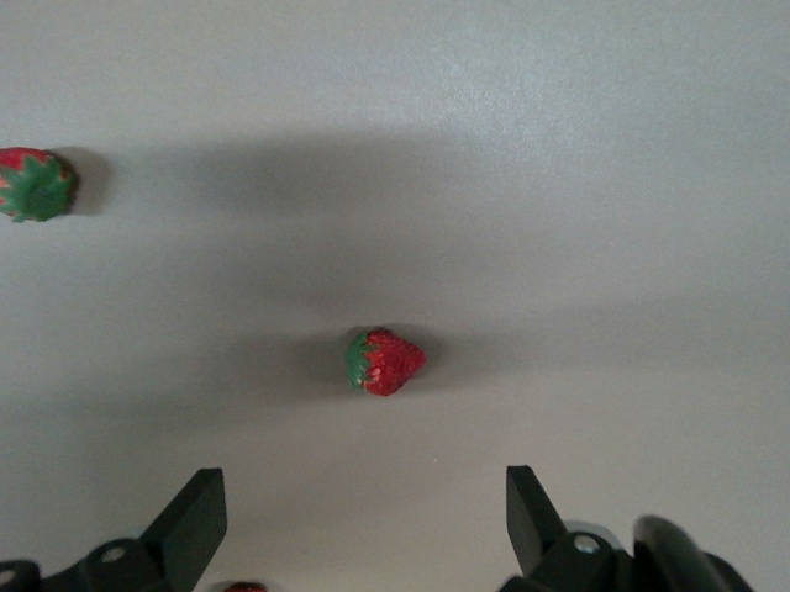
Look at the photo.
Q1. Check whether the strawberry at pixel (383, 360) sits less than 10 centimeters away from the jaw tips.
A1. yes

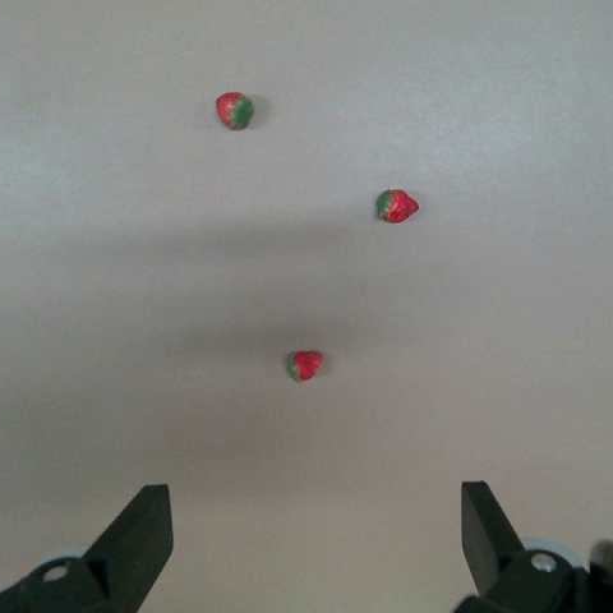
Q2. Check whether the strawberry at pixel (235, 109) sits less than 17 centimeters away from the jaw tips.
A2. no

